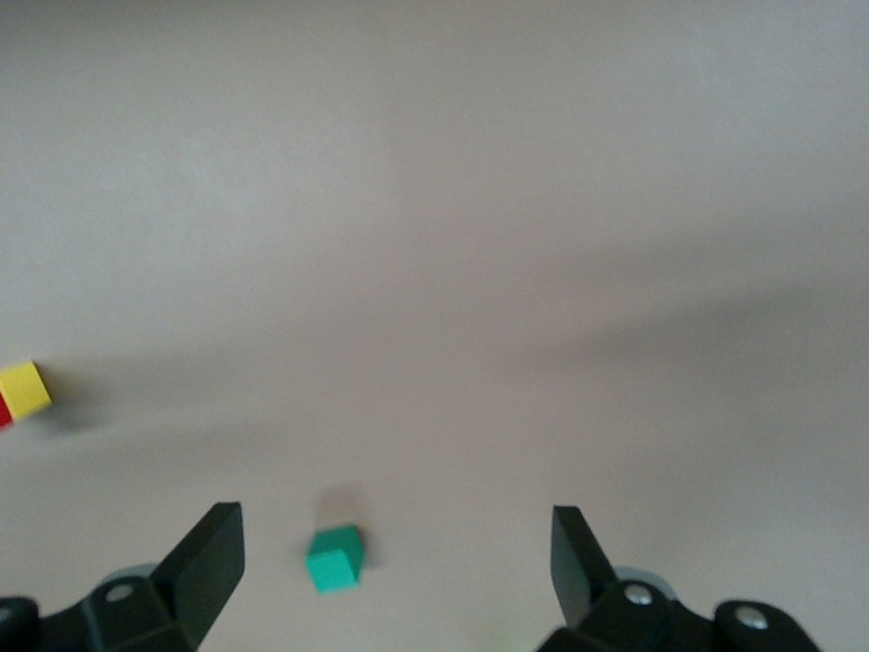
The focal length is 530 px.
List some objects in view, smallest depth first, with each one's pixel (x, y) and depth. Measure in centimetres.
1. yellow cube: [23, 391], 55.2 cm
2. teal cube: [334, 557], 58.0 cm

